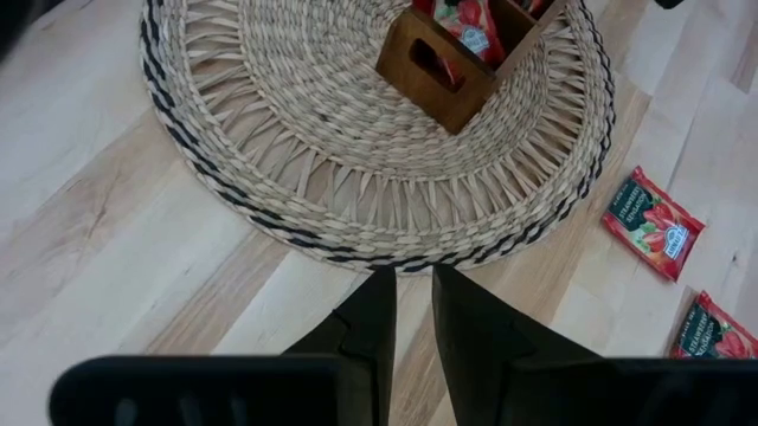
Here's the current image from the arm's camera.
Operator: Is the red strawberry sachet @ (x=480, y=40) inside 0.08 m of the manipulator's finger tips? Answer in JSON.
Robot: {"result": false}
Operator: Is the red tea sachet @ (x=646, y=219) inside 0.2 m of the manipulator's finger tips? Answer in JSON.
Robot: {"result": false}
